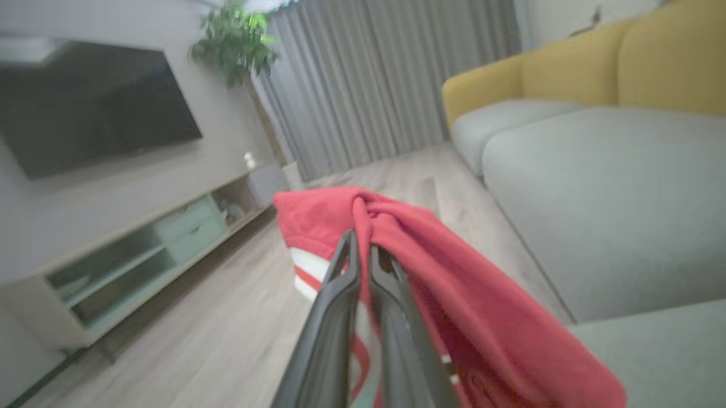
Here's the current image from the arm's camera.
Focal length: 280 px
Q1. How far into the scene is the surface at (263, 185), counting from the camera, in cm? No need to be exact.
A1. 249 cm

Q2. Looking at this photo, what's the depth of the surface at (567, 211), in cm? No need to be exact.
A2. 57 cm

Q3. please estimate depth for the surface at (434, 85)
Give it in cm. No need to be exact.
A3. 315 cm

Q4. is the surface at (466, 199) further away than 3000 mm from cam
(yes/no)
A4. no

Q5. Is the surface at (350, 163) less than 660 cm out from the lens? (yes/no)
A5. yes

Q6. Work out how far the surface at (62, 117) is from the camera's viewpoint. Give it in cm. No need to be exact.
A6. 138 cm

